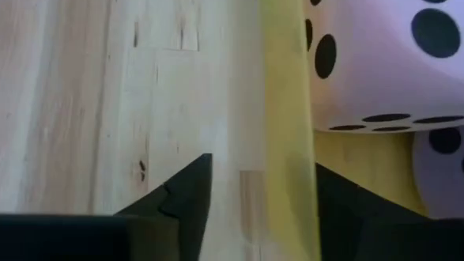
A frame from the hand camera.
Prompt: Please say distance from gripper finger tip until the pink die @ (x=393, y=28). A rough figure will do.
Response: roughly 3 in

